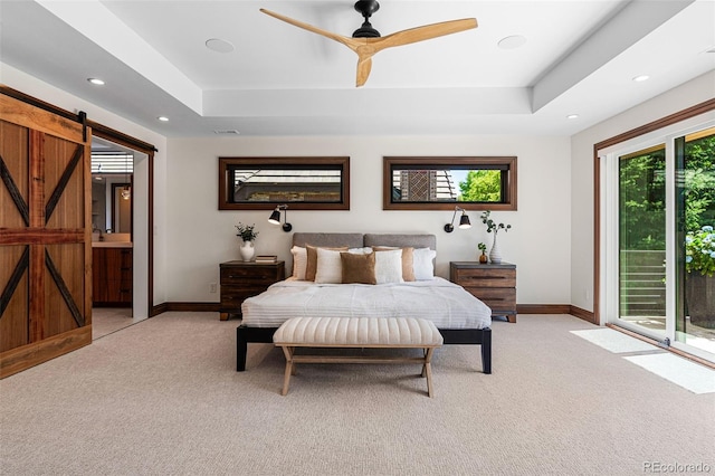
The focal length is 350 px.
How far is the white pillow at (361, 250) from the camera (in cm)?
449.2
